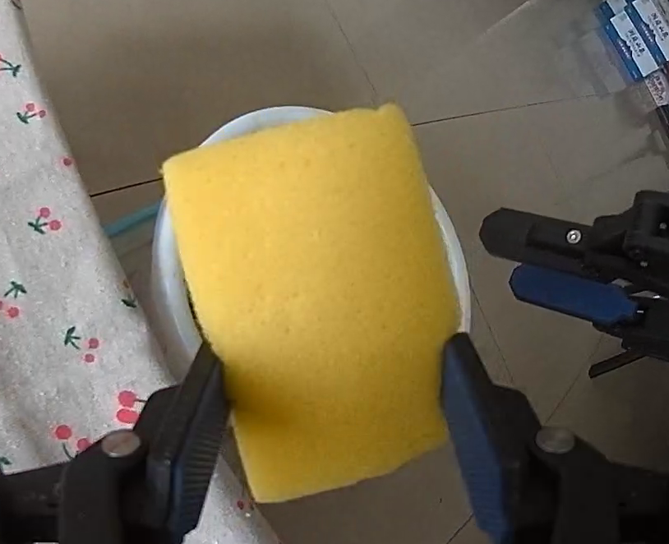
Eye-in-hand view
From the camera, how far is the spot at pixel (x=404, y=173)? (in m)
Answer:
~0.111 metres
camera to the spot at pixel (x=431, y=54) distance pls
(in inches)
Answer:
~38.3 inches
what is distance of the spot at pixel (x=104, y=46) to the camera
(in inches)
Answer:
~20.8 inches
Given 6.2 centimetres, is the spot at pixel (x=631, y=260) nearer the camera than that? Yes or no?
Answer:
no
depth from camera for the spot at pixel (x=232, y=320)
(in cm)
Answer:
~10.7 centimetres
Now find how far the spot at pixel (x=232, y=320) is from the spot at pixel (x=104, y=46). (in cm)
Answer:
~57.0 centimetres
